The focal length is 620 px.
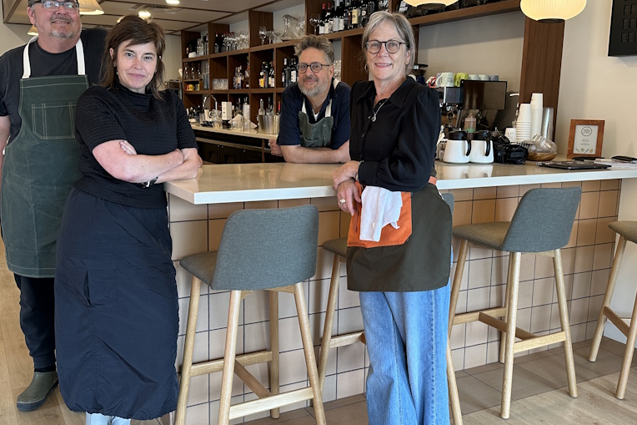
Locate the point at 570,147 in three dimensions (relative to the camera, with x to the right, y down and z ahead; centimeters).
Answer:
(140, -36, 351)

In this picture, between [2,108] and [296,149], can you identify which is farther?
[296,149]

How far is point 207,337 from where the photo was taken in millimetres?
2411

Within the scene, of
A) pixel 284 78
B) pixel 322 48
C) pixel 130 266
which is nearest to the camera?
pixel 130 266

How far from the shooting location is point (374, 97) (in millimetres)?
1937

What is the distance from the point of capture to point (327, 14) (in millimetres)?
6076

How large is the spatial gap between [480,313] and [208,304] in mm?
1302

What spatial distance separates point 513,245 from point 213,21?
21.8 feet

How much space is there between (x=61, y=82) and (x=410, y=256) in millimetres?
1431

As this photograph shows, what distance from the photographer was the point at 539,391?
2.87m

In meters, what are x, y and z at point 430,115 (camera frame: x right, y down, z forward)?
(0.31, -0.27, 1.75)

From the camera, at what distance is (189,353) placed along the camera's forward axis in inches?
87.7

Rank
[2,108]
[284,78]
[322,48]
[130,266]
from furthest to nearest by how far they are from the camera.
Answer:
[284,78] → [322,48] → [2,108] → [130,266]

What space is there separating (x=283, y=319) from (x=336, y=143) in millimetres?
978

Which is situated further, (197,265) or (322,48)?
(322,48)

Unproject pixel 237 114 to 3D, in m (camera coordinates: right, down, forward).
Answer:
(-0.92, -1.10, 7.10)

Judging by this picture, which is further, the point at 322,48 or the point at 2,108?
the point at 322,48

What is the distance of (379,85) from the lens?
187 cm

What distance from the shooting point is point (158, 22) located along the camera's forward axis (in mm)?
8120

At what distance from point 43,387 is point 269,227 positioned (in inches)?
56.0

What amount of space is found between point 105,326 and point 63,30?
111 centimetres

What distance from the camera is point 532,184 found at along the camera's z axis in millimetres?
3236

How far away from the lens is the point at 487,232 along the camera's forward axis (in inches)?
106
